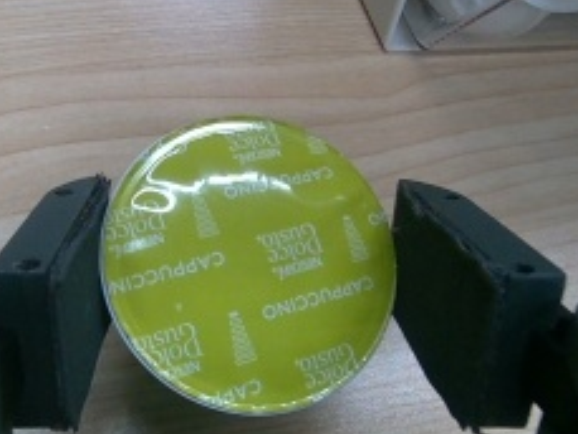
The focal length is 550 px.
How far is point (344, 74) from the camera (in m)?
0.171
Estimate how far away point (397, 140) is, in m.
0.161
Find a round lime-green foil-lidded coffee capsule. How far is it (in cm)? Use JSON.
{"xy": [248, 253], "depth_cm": 8.7}
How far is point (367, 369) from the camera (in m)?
0.126
